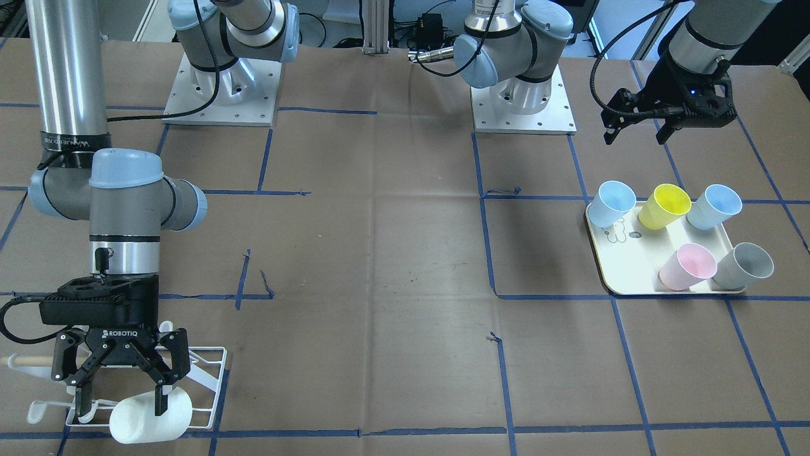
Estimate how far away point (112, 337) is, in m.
0.536
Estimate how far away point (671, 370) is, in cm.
80.8
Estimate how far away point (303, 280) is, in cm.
86.5
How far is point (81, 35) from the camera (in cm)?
57.2
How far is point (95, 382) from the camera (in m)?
0.750
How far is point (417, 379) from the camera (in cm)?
78.0
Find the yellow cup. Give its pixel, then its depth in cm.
(667, 202), 94.5 cm
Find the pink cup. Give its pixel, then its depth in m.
(692, 263), 0.877 m
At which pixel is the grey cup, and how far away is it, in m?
(747, 263), 0.882 m
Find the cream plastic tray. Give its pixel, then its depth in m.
(631, 256), 0.922 m
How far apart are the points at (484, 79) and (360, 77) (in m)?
0.377
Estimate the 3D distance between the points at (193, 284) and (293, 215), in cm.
23.6
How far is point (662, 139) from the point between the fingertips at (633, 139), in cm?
4.5
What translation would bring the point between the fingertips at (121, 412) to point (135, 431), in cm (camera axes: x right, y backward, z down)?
-1.0, -4.2, 4.3
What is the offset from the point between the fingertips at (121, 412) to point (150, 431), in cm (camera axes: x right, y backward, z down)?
0.5, -5.3, 4.7
